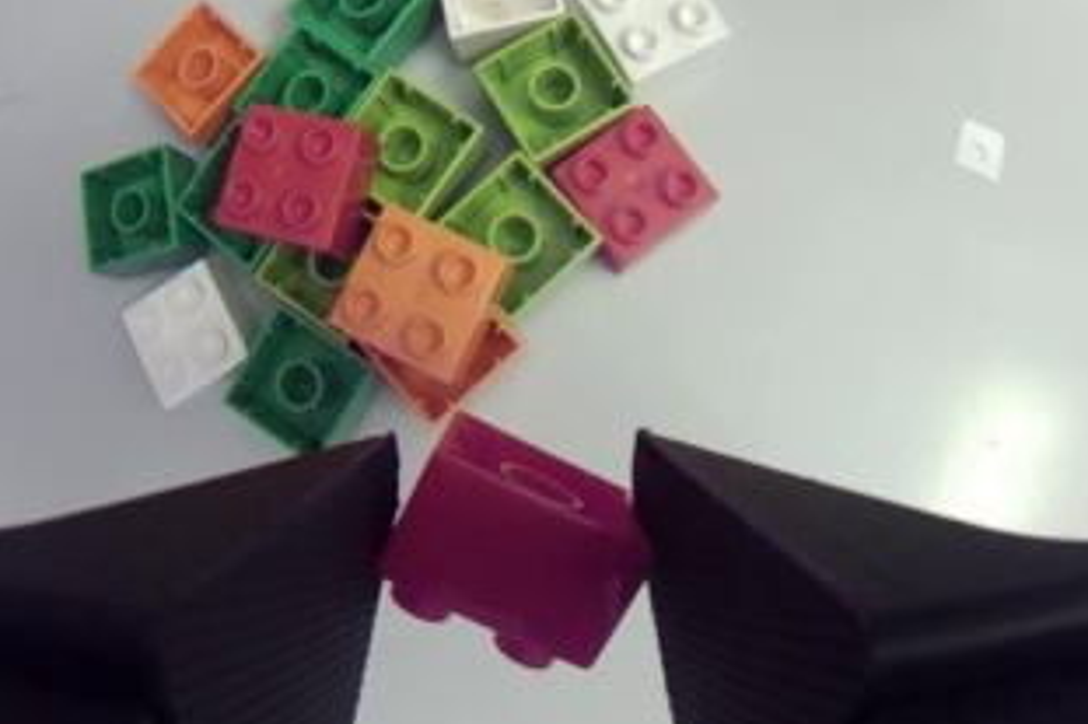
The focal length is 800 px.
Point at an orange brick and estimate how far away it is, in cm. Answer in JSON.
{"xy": [428, 281], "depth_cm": 17.7}
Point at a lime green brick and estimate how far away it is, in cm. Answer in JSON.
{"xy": [512, 215], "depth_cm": 19.8}
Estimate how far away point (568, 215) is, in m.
0.201
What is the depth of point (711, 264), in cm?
21.5
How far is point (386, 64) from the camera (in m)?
0.216
